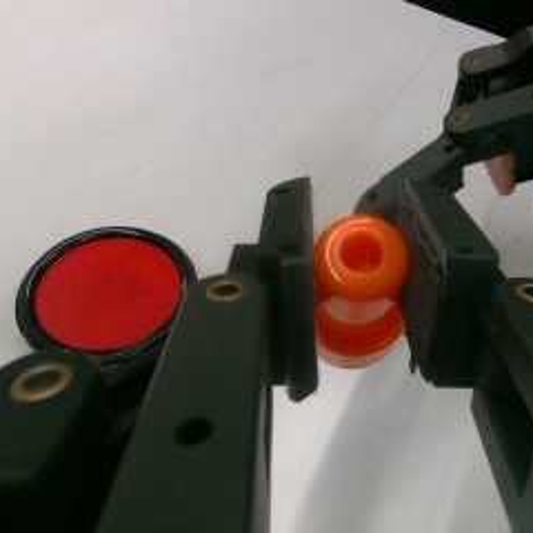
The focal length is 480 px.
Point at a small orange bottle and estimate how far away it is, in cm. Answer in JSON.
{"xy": [363, 260], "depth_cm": 10.8}
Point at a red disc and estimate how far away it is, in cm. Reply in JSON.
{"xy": [107, 296], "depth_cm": 19.2}
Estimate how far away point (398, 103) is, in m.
0.335
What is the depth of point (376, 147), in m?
0.301
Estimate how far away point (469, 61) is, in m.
0.156
